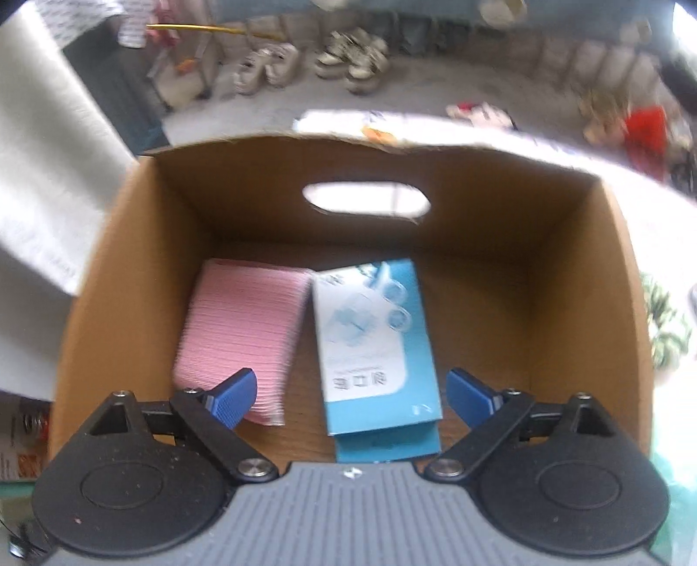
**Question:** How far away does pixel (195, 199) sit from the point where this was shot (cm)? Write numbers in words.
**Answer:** Twenty-one centimetres

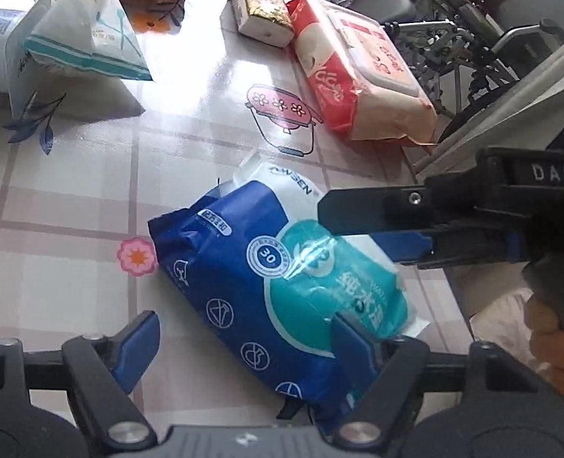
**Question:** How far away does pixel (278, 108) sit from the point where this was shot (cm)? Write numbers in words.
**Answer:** Thirty-one centimetres

